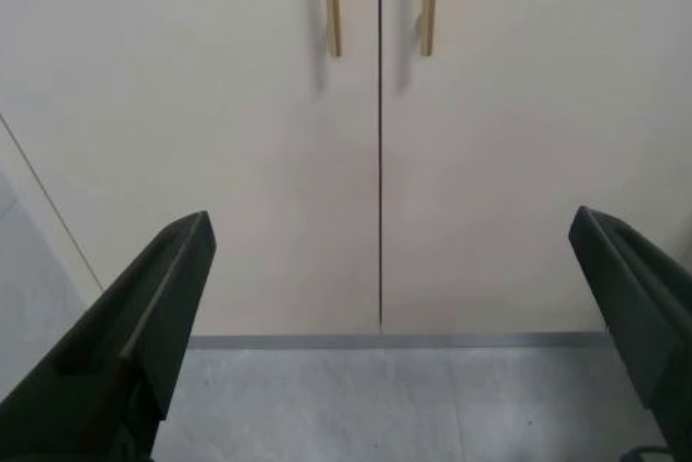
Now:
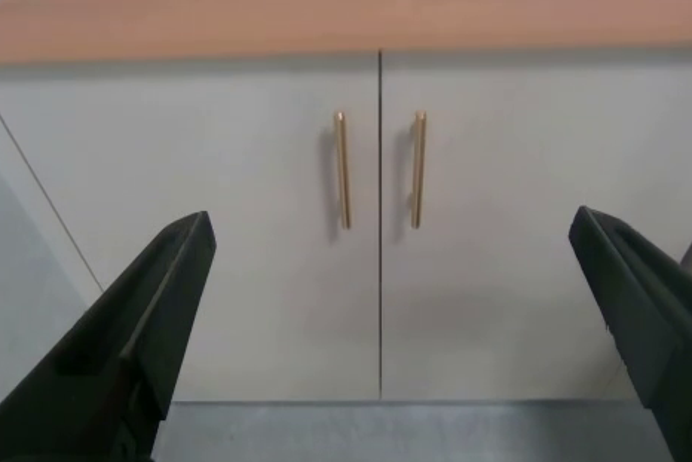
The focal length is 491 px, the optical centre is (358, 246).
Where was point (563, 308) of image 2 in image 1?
[605, 198]
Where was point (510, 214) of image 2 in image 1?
[547, 46]
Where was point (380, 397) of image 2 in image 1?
[380, 331]
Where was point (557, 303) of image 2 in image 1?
[598, 191]
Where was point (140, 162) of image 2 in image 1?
out of view
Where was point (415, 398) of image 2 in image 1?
[420, 332]
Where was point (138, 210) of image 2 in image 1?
[69, 40]
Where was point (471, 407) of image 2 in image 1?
[485, 351]
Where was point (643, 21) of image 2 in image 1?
out of view
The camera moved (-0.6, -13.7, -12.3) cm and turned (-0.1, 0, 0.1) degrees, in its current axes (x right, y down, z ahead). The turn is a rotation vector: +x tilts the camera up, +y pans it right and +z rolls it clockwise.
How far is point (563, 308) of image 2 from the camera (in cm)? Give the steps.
In image 1: (605, 198)
Lens distortion: small
With the camera's turn undone = (605, 198) rotated by (0.1, 0, -0.1) degrees = (605, 197)
Parallax in y = 197 − 308 = -111 px
Pixels from centre = 197 − 246 = -49 px
Depth = (focal length × move down − pixels from centre × move ahead) ÷ parallax = (491 × (-13.7) − (-49) × (-12.3)) ÷ (-111) = (-6726.7 − 602.7) ÷ (-111) = -7329.4 ÷ (-111) = 66.0 cm
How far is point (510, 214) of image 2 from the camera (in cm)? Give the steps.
In image 1: (547, 46)
Lens distortion: small
With the camera's turn undone = (547, 46) rotated by (0.1, 0, -0.1) degrees = (547, 45)
Parallax in y = 45 − 214 = -169 px
Pixels from centre = 45 − 246 = -201 px
Depth = (focal length × move down − pixels from centre × move ahead) ÷ parallax = (491 × (-13.7) − (-201) × (-12.3)) ÷ (-169) = (-6726.7 − 2472.3) ÷ (-169) = -9199 ÷ (-169) = 54.4 cm
